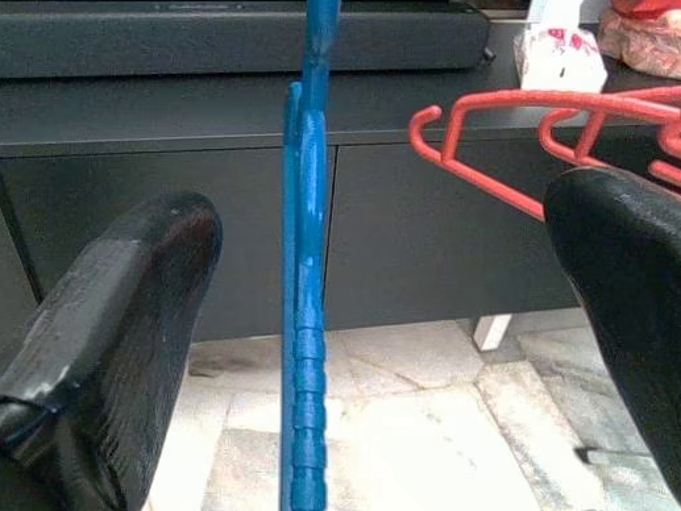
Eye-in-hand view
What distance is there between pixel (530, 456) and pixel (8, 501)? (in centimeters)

99.8 cm

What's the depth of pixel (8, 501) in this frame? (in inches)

2.3 in

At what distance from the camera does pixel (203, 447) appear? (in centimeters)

88.8 cm

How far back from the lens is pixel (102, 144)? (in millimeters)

552 mm

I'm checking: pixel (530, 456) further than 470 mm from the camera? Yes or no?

yes

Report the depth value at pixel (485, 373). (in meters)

1.069 m

